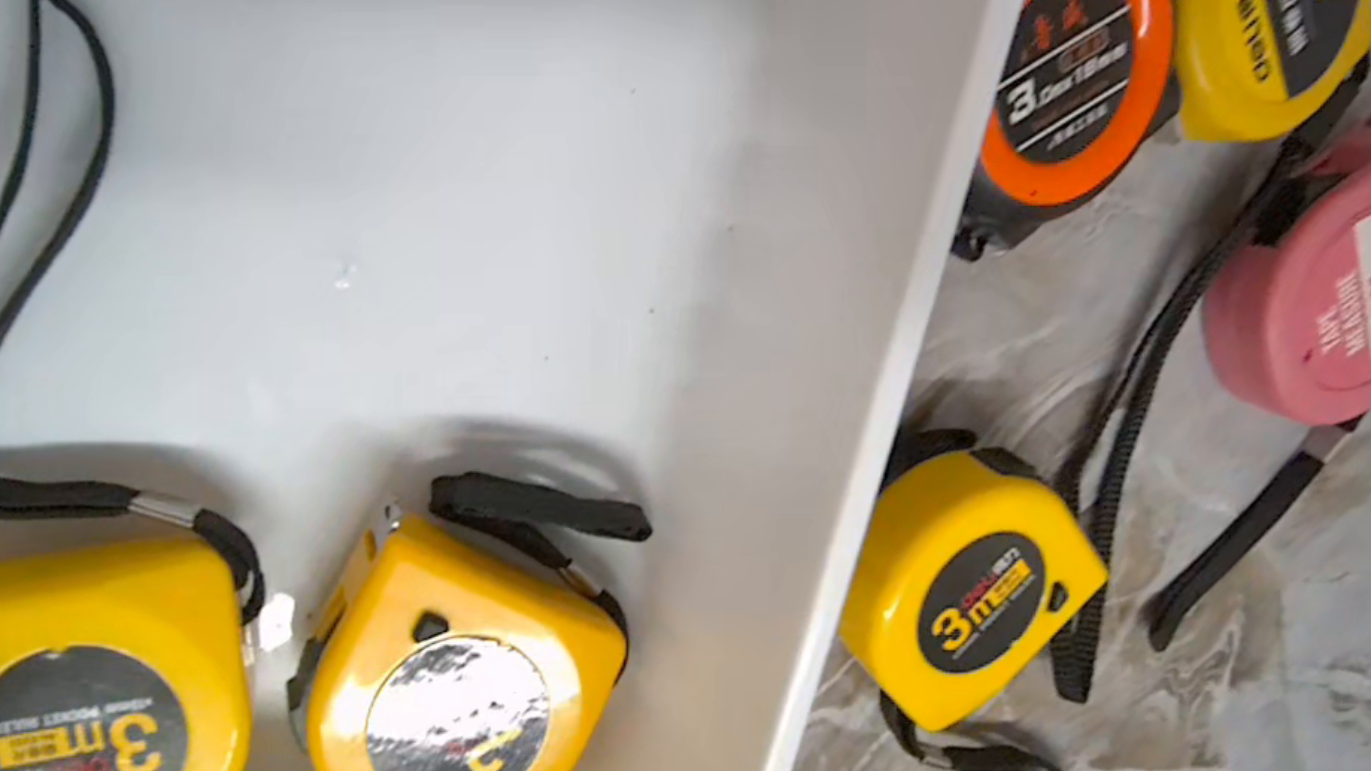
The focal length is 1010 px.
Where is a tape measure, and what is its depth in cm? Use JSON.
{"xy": [464, 659], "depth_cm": 19.3}
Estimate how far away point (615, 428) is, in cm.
21.7
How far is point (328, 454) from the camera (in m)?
0.199
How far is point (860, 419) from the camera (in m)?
0.158
